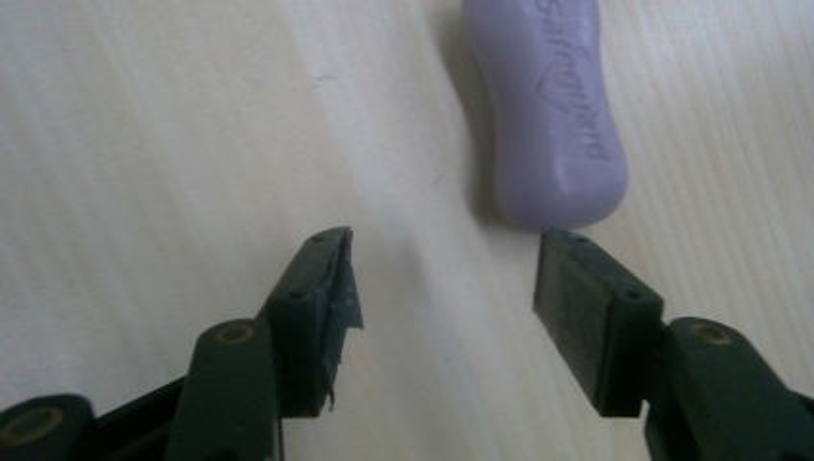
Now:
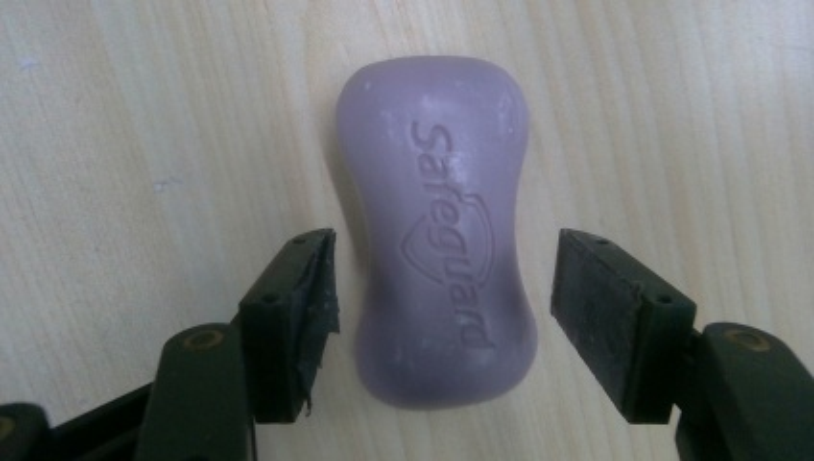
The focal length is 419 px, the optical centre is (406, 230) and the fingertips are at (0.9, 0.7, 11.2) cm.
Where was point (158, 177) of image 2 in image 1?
[315, 74]
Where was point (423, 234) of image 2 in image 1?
[551, 77]
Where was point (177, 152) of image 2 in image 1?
[328, 53]
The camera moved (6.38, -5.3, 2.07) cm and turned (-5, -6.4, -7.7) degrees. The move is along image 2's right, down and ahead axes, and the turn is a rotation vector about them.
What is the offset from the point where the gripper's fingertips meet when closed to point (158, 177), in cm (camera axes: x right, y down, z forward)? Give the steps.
In image 1: (315, 74)
Lens distortion: small
Without the rotation = (315, 74) rotated by (5, 6.4, 7.7) degrees = (385, 26)
Disparity in x = 385 - 158 = 227 px
Pixels from centre = 385 - 406 = -21 px
Depth = (focal length * move right - pixels from centre * move ahead) / disparity = (419 * 6.38 - (-21) * 2.07) / 227 = (2673.22 - (-43.47)) / 227 = 2716.69 / 227 = 12.0 cm
Right of the camera = (x - centre x) * depth / focal length = (158 - 406) * 12.0 / 419 = -7.1 cm
Down from the camera = (y - centre y) * depth / focal length = (177 - 230) * 12.0 / 419 = -1.5 cm
Offset = (right, down, depth) - fingertips = (-7.1, -1.5, 12.0) - (0.9, 0.7, 11.2) = (-8.0, -2.2, 0.8) cm
If I closed now, would that point be between the fingertips? no
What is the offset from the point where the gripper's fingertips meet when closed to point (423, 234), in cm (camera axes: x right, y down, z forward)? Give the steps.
In image 1: (551, 77)
Lens distortion: small
Without the rotation = (551, 77) rotated by (5, 6.4, 7.7) degrees = (636, 51)
Disparity in x = 636 - 423 = 213 px
Pixels from centre = 636 - 406 = 230 px
Depth = (focal length * move right - pixels from centre * move ahead) / disparity = (419 * 6.38 - 230 * 2.07) / 213 = (2673.22 - 476.1) / 213 = 2197.12 / 213 = 10.3 cm
Right of the camera = (x - centre x) * depth / focal length = (423 - 406) * 10.3 / 419 = 0.4 cm
Down from the camera = (y - centre y) * depth / focal length = (234 - 230) * 10.3 / 419 = 0.1 cm
Offset = (right, down, depth) - fingertips = (0.4, 0.1, 10.3) - (0.9, 0.7, 11.2) = (-0.5, -0.6, -0.9) cm
If I closed now, would that point be between the fingertips? yes
